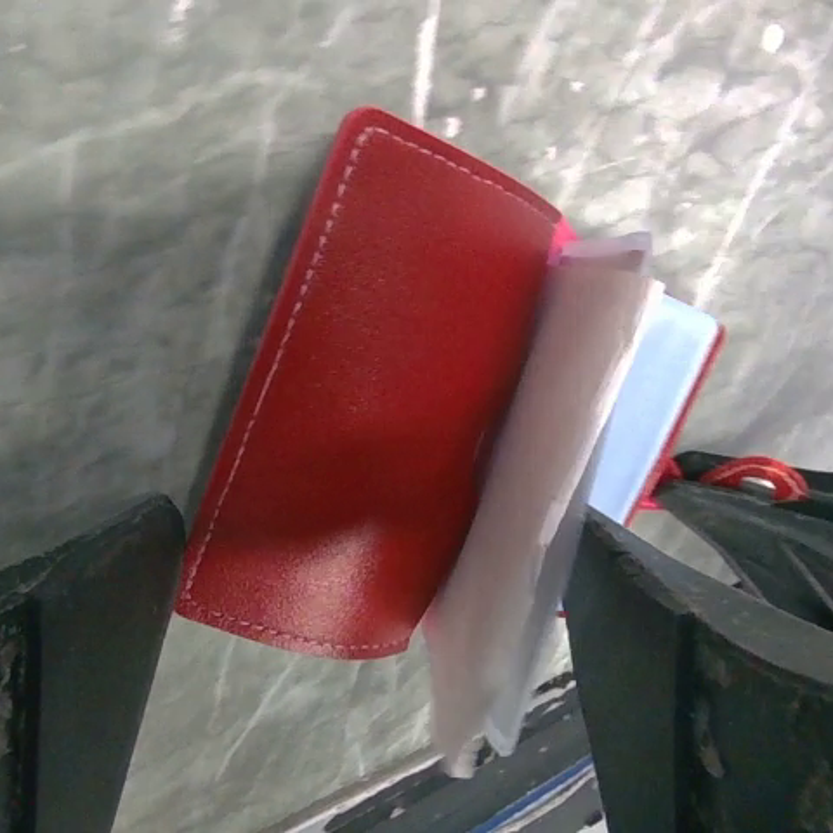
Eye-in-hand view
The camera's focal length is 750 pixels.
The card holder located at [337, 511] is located 0.005 m from the end effector's fingertips.
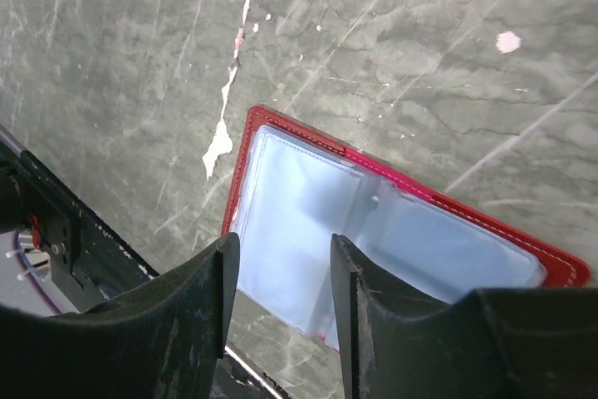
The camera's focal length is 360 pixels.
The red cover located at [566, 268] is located 0.105 m from the end effector's fingertips.
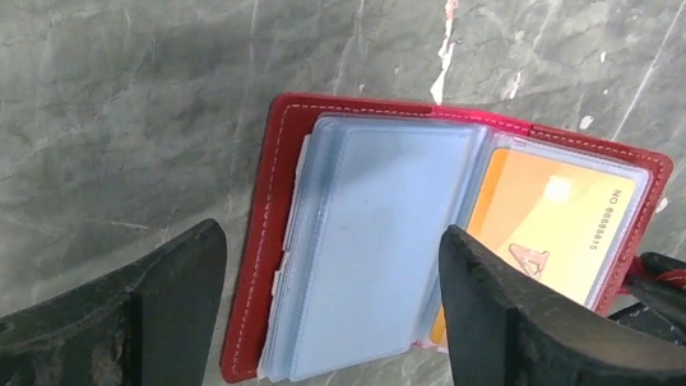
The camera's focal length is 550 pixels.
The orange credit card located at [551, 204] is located 0.093 m from the end effector's fingertips.
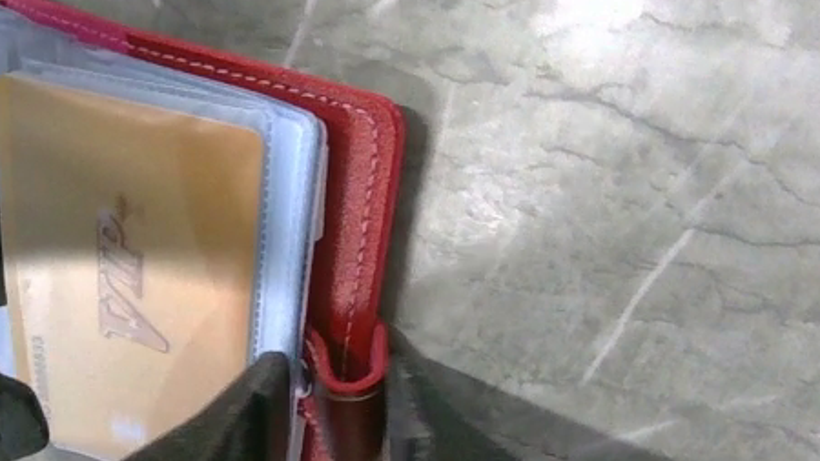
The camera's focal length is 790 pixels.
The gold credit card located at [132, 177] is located 0.053 m from the end effector's fingertips.
